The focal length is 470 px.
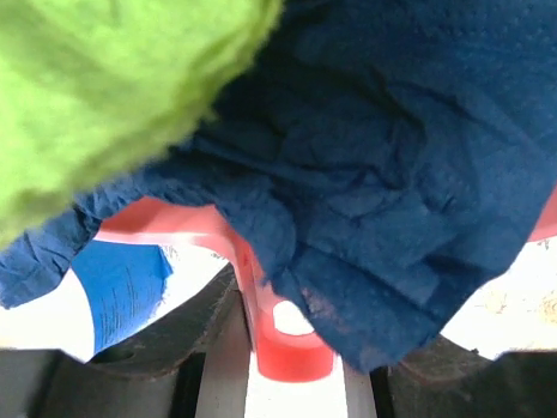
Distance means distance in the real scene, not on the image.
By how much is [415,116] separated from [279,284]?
32 millimetres

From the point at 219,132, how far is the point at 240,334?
0.054 meters

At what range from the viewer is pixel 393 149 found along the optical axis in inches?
2.72

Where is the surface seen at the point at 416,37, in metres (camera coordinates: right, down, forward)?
(0.020, -0.025, 0.068)

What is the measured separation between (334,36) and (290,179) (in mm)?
22

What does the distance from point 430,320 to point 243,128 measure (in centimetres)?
4.1

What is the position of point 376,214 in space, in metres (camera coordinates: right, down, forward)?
(0.015, 0.001, 0.069)

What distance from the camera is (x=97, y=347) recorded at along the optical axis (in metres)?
0.299

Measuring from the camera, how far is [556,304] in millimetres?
286

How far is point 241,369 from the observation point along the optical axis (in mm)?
112

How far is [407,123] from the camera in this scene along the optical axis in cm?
6.9

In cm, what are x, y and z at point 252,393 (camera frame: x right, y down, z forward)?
(-2.1, 14.8, 37.8)

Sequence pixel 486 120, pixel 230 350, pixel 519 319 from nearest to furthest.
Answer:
pixel 486 120 → pixel 230 350 → pixel 519 319

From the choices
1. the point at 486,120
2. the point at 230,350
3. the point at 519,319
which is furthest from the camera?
the point at 519,319

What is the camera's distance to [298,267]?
0.234ft

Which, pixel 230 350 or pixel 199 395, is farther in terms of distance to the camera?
pixel 230 350

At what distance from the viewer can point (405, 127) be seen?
0.226 feet

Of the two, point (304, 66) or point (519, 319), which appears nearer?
point (304, 66)

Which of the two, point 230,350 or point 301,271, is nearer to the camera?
point 301,271

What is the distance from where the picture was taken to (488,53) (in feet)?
0.218

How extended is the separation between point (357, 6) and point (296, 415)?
357mm

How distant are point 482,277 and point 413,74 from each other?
1.25 inches

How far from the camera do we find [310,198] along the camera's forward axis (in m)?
0.072
